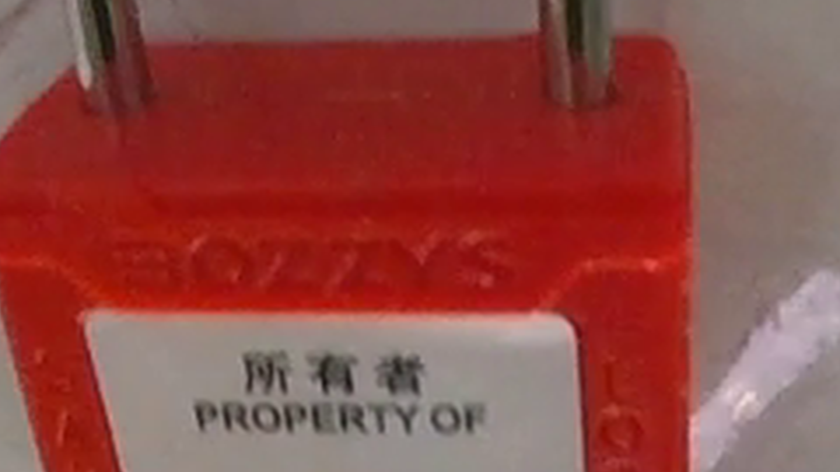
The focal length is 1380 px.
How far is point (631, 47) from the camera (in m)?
0.083
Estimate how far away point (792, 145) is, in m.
0.088
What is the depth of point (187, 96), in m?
0.081
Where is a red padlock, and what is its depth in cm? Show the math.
Location: (369, 442)
Edge pixels: (79, 65), (681, 71)
Apparent size = sqrt((681 - 79)^2 + (71 - 65)^2) = 602 px
Physical size ≈ 3.4 cm
Distance = focal length * physical size / apparent size = 1380 * 3.4 / 602 = 7.8 cm
